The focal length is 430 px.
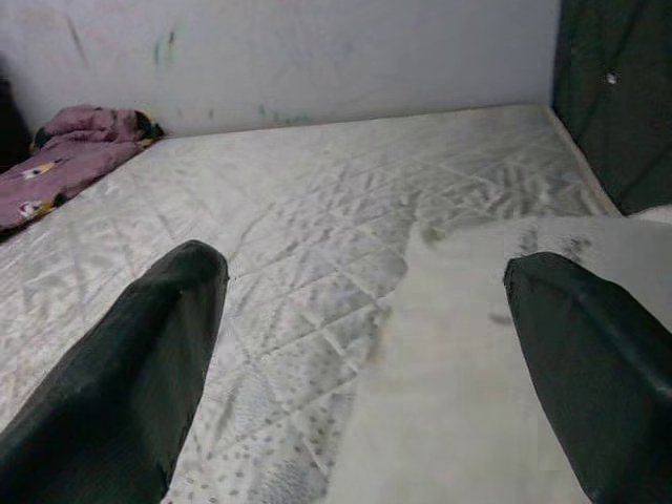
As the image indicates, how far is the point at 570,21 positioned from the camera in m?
0.928

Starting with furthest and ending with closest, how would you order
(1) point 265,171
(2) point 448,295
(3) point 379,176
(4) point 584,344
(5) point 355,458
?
1. (1) point 265,171
2. (3) point 379,176
3. (2) point 448,295
4. (5) point 355,458
5. (4) point 584,344

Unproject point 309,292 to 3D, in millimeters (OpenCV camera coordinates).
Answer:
(-43, 68, 657)

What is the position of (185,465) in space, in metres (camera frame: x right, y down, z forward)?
(-0.160, 0.229, 0.450)

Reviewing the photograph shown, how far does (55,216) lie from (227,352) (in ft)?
2.630

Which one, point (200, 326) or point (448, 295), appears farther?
point (448, 295)

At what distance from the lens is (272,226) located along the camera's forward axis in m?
0.844

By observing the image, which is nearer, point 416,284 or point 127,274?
point 416,284

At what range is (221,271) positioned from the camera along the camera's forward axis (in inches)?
3.85

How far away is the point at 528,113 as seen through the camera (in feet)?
3.563

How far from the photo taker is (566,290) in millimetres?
79

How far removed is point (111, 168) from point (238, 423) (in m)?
1.105

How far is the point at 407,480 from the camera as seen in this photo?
0.857 feet

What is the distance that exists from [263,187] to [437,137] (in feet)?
1.488

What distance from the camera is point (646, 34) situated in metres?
0.586

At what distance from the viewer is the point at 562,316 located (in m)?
0.080

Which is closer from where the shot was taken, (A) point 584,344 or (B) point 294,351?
(A) point 584,344

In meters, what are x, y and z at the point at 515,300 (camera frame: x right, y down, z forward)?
(0.043, 0.013, 0.103)

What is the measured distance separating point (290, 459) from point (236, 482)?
0.184 ft

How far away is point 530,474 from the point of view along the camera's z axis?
23.0 cm

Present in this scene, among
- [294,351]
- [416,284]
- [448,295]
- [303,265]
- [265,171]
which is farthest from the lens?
[265,171]

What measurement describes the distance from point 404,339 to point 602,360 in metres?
0.319

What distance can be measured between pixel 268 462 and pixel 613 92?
0.748 meters
